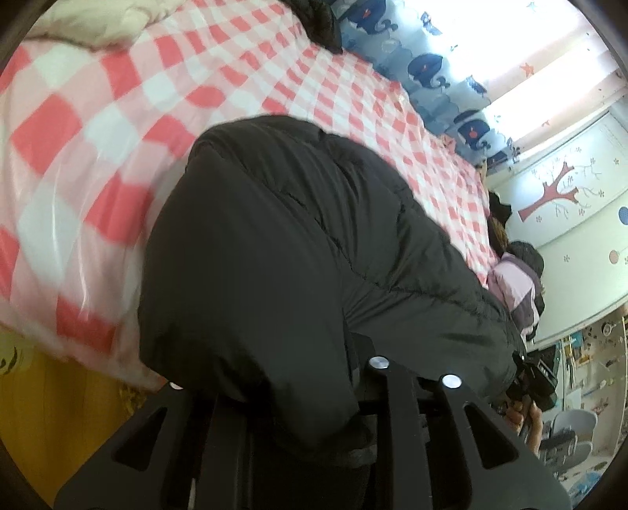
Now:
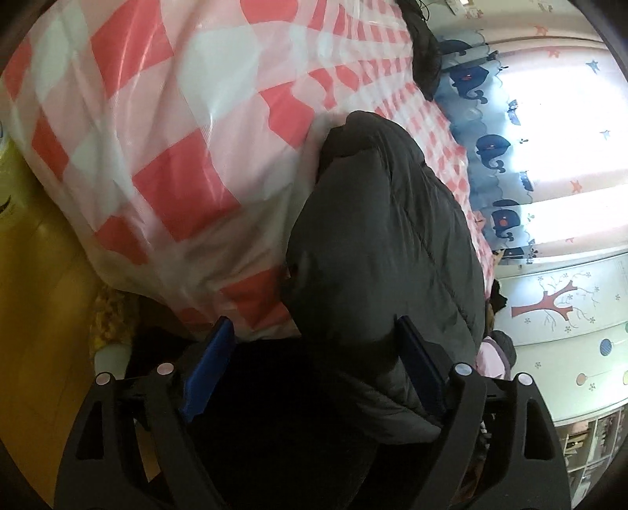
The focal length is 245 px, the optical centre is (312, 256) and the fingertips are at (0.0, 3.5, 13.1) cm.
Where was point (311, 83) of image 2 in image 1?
[146, 149]
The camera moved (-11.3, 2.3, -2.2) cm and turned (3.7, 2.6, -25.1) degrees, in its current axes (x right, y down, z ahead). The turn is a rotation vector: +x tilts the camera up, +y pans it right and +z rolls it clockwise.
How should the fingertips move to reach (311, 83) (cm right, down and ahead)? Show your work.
Same point in image 1: (146, 149)
Lens distortion: too large to triangulate
Depth ≈ 20.7 cm
Right of the camera ≈ -0.1 cm
Down from the camera ≈ -17.9 cm
From the fingertips = (right, down, depth) - fingertips = (-0.1, -17.9, 20.7) - (0.0, 3.5, 13.1) = (-0.1, -21.4, 7.6) cm
Between the fingers? no
